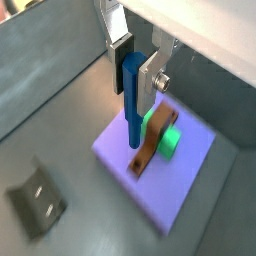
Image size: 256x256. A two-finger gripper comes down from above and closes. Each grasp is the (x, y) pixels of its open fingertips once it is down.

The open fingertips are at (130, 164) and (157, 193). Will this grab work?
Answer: No

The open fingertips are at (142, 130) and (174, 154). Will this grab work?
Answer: Yes

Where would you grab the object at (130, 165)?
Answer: [[143, 135], [172, 120]]

